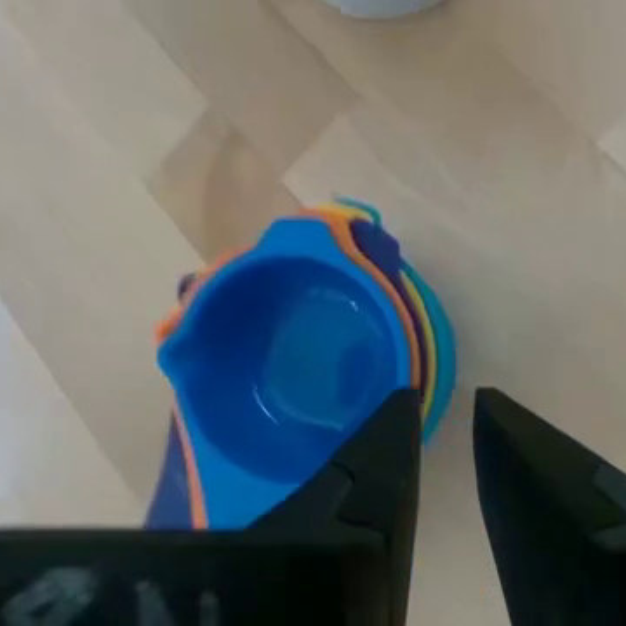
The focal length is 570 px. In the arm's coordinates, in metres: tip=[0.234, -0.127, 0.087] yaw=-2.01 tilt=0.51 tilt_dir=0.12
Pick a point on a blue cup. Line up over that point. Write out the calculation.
Blue cup: pixel (296, 376)
Where the gripper would land: (501, 381)
Error right in the picture ≈ -0.058 m
Error up in the picture ≈ 0.004 m
Picture right, in the arm's axes = (cos(yaw), sin(yaw)) = (cos(-2.01), sin(-2.01)) = (-0.425, -0.905)
Picture up, in the arm's axes = (-sin(yaw), cos(yaw)) = (0.905, -0.425)
Move = error right × picture right + error up × picture up = -0.058 × (-0.425, -0.905) + 0.004 × (0.905, -0.425) = (0.028, 0.051) m
Target = tip + move = (0.234, -0.127) + (0.028, 0.051) = (0.262, -0.076) m
Distance to move = √(0.028² + 0.051²) = 0.058 m
Lined up before moving (within 0.02 m)? 0.058 ≥ 0.02, so no
